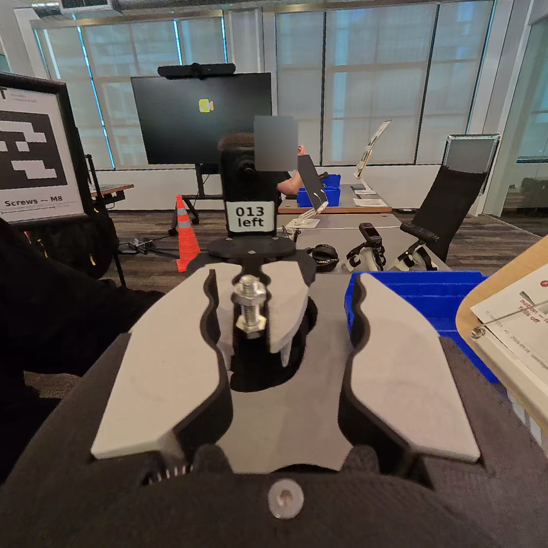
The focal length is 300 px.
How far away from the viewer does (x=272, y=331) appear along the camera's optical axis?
0.469ft

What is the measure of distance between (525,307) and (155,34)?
5918 mm

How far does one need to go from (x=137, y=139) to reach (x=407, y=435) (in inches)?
240.22

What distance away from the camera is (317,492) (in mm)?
49

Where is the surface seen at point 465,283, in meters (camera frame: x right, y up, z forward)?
(0.381, -0.023, 0.572)

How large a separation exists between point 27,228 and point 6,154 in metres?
0.158

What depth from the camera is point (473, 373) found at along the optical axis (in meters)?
0.075

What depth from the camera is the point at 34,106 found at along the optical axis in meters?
0.691

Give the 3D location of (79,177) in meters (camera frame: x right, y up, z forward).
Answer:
(-0.486, 0.238, 0.787)

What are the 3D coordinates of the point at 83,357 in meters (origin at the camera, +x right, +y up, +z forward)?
(-0.240, -0.108, 0.380)

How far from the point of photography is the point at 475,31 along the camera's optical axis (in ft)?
13.803

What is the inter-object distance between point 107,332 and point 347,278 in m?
0.592

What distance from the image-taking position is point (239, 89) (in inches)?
143.12

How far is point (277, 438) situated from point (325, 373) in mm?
139

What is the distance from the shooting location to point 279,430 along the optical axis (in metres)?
0.369

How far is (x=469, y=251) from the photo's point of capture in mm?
3234

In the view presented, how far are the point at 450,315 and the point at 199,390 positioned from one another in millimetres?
653

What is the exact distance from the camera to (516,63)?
3.958 metres
